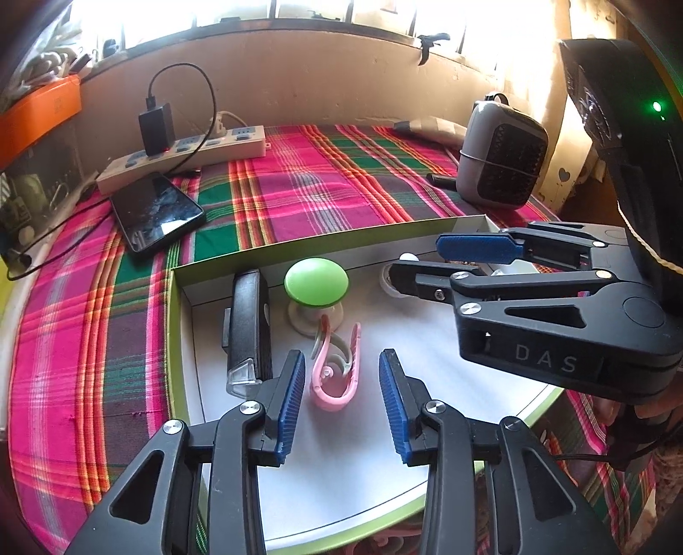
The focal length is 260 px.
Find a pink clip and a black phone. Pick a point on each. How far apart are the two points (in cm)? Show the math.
Pink clip: at (323, 378), depth ≈ 11.6 cm
Black phone: at (153, 212), depth ≈ 19.7 cm
Difference across the image ≈ 20.6 cm
Depth difference = 19.7 - 11.6 = 8.1 cm
Distance = √(difference across the image² + depth difference²) = √(20.6² + 8.1²) = 22.1 cm
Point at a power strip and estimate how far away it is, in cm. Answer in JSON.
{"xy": [243, 143], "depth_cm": 27.8}
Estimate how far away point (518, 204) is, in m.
0.272
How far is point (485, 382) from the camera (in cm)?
14.0
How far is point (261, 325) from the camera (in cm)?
12.2
